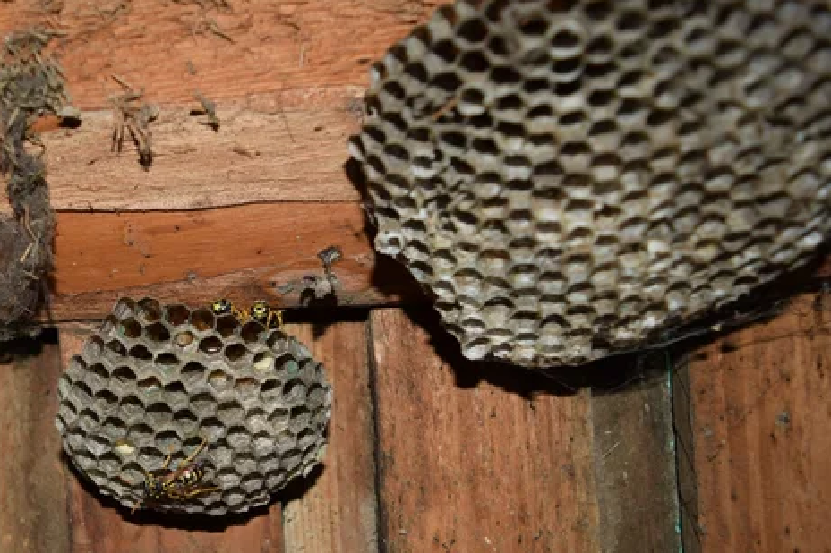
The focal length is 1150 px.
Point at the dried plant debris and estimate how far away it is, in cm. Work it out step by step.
Position in the image: (24, 185)
Endpoints: (13, 335), (31, 31)
Size in the image = √((31 - 13)² + (335 - 31)²) = 305 px
Real size ≈ 6.8 cm
Distance = focal length · real size / size in the image = 1150 · 6.8 / 305 = 25.6 cm
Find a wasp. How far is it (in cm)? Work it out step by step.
Position in the image: (178, 480)
Endpoints: (135, 509), (203, 469)
Size in the image = √((203 - 135)² + (509 - 469)²) = 79 px
Real size ≈ 1.8 cm
Distance = focal length · real size / size in the image = 1150 · 1.8 / 79 = 26.2 cm
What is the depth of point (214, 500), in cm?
27.5
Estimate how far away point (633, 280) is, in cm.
24.9
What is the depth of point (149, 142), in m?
0.251
